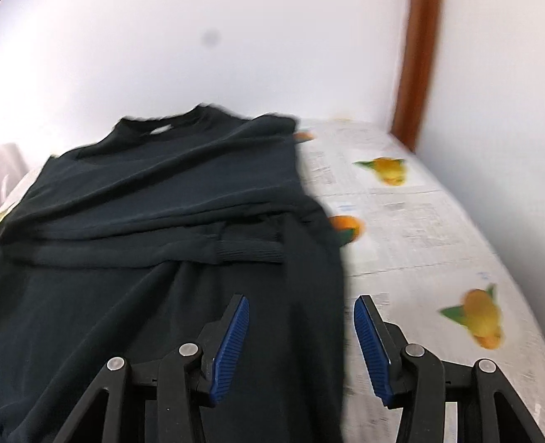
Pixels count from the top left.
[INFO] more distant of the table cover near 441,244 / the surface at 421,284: The table cover near 441,244.
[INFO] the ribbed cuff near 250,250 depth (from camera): 222 millimeters.
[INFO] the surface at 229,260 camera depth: 218 millimeters.
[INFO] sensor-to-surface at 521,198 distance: 250 millimeters.
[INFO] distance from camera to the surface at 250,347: 163 millimeters.
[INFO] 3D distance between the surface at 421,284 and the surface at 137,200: 329 millimeters.
